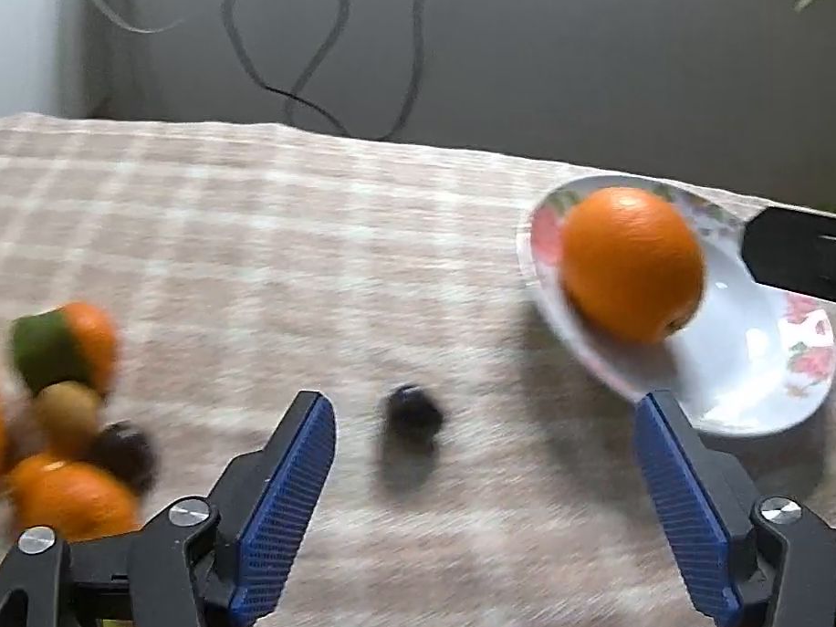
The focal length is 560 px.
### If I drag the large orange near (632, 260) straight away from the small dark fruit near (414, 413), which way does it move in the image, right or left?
Right.

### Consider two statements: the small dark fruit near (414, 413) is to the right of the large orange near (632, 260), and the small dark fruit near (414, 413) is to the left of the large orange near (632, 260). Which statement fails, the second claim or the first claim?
The first claim.

